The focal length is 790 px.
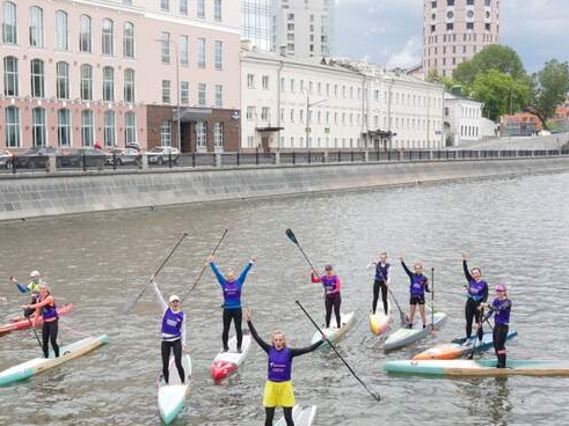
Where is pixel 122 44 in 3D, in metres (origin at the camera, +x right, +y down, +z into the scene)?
(-13.79, -14.33, 66.41)

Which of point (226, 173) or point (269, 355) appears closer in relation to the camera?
point (269, 355)

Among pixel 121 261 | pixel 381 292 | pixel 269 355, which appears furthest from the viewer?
pixel 121 261

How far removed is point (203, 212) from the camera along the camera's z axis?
155 ft

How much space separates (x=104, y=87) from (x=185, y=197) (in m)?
18.1

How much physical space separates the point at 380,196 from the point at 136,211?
22.7m

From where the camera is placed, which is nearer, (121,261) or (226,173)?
(121,261)

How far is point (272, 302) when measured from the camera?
72.3ft

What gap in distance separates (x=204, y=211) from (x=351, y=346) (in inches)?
1214

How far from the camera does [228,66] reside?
258 feet

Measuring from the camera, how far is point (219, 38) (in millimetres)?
77711

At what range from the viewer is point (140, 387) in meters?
14.5

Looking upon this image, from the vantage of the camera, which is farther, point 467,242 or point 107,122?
point 107,122

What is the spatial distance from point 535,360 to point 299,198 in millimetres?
43610

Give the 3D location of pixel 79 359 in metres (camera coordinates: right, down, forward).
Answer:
(-4.34, 3.11, 16.25)

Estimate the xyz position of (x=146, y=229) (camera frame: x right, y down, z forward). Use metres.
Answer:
(-6.77, 0.82, 38.22)

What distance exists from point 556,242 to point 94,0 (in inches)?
1688

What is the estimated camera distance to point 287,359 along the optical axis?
11.4 m

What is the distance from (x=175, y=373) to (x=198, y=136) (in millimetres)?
62020

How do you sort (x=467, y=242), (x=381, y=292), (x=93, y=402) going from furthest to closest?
(x=467, y=242) > (x=381, y=292) > (x=93, y=402)

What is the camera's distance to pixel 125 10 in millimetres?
66610

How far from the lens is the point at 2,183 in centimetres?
4059

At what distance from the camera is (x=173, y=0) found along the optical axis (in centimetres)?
7182
